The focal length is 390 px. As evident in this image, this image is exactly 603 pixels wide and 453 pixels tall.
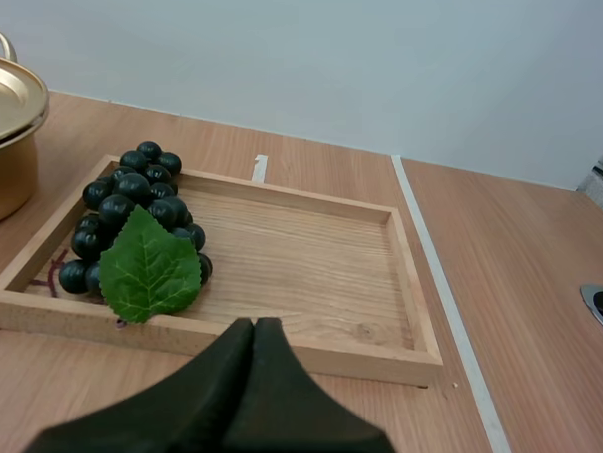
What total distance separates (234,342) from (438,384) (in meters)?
0.20

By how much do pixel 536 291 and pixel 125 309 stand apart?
1.082 feet

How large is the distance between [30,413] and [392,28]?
1.414 feet

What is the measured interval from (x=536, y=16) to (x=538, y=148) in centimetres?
15.9

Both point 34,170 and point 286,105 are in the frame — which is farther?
point 286,105

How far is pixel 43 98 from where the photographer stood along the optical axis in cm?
27.8

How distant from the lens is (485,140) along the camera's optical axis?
18.85 inches

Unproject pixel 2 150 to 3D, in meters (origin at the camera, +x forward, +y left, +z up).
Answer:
(0.238, 0.186, 0.047)

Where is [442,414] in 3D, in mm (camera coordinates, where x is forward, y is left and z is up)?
(231, -85, -113)

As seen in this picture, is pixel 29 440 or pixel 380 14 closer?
pixel 29 440

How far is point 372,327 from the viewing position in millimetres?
262

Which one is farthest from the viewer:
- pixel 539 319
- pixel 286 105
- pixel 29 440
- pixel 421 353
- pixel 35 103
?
pixel 286 105

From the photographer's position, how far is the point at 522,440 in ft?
0.75

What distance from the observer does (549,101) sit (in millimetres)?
447

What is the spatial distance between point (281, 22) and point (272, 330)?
0.38 m

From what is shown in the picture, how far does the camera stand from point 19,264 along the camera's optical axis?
22.5 centimetres

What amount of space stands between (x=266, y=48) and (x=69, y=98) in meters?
0.23

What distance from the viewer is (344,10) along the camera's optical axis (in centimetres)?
39.1

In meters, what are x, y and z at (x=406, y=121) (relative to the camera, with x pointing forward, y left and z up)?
(0.465, -0.127, 0.126)

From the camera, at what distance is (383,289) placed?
291 millimetres

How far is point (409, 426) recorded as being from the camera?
0.725ft

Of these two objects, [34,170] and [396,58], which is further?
[396,58]

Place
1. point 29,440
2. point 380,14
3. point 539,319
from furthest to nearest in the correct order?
point 380,14, point 539,319, point 29,440
